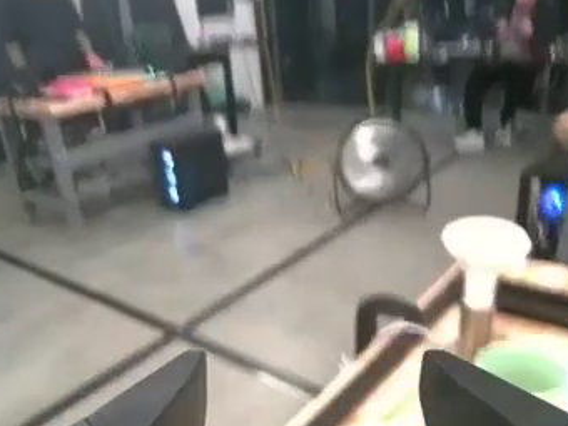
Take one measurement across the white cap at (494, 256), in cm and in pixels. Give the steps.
Real span ≈ 7.5 cm
Edges: (465, 267), (530, 243)
Span in the image = sqrt((530 - 465)^2 + (267 - 243)^2) = 69 px
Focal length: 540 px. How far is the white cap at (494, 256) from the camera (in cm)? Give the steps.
Distance = focal length * real span / span in the image = 540 * 7.5 / 69 = 58.7 cm
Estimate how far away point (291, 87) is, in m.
5.167
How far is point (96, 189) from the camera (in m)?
3.638
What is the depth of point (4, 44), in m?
3.368
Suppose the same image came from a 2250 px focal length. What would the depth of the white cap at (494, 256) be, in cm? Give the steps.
Distance = focal length * real span / span in the image = 2250 * 7.5 / 69 = 244.6 cm
